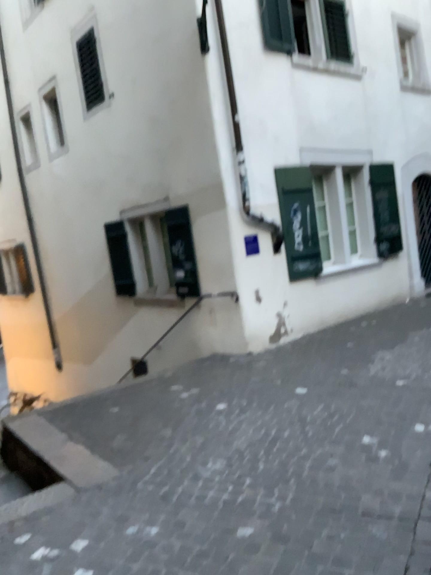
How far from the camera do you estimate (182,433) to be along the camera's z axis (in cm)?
417

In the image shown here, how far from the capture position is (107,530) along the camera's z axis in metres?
2.78

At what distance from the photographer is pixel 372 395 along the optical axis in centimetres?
457

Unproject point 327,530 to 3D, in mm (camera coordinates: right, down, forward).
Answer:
(595, 1306, 2543)

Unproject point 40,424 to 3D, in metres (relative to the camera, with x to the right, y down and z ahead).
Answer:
(-1.79, 1.47, 4.97)

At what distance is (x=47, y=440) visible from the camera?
14.7 feet

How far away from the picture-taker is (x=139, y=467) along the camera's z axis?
3627mm

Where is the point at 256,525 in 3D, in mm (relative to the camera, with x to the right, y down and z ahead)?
(227, 1336, 2648)

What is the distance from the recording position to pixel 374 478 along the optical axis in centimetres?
307

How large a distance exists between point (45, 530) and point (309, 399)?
2613 mm

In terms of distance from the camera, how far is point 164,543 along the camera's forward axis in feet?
8.43

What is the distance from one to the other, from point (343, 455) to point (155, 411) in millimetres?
2103

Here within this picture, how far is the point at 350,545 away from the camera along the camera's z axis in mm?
2398

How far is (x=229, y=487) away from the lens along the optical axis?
312 cm
